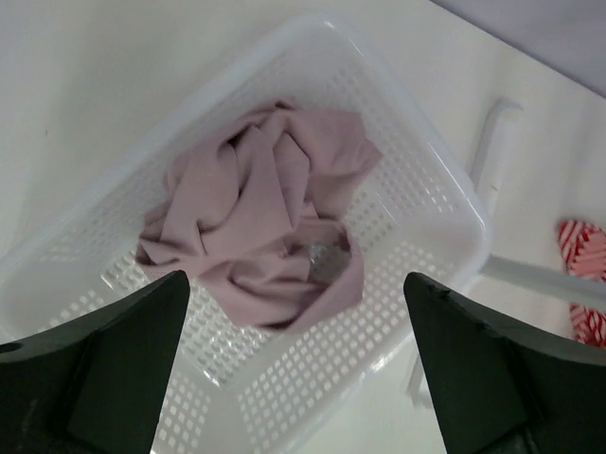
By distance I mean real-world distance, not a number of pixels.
Pixel (x=454, y=70) and pixel (x=436, y=291) sit about 386 millimeters from each other.
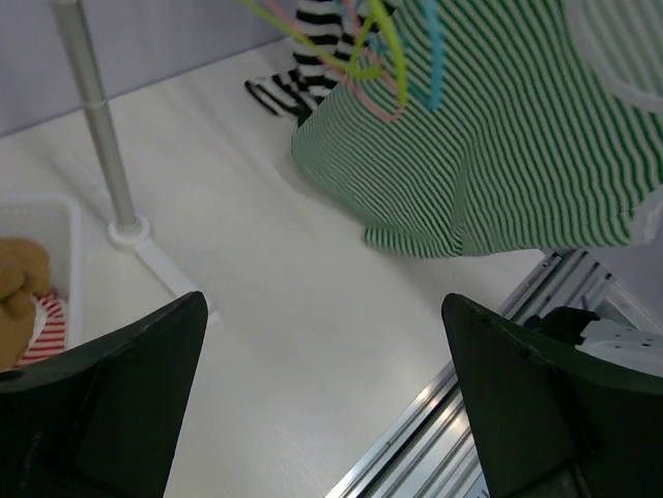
Pixel (x=520, y=206) and pixel (x=354, y=183) sit about 236 millimeters from each other.
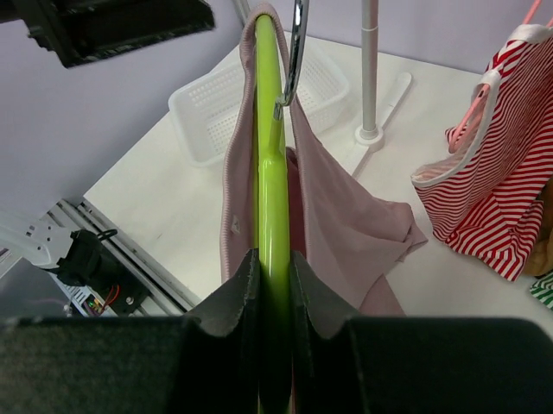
Pixel (x=23, y=86) and pixel (x=455, y=167) sit about 803 millimeters from each other.
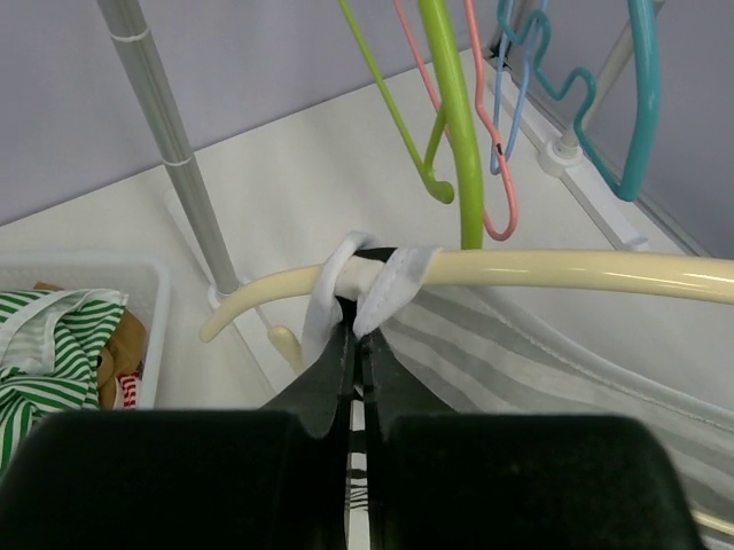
Pixel (x=365, y=248) and pixel (x=391, y=288) sit about 22 millimeters from each other.
